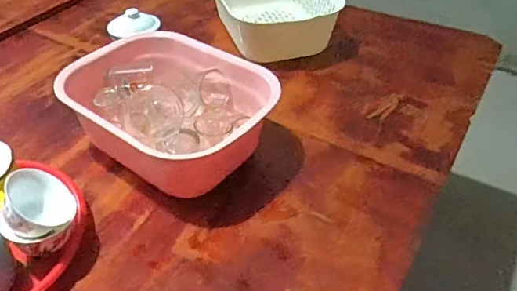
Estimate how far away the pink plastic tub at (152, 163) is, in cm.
69.2
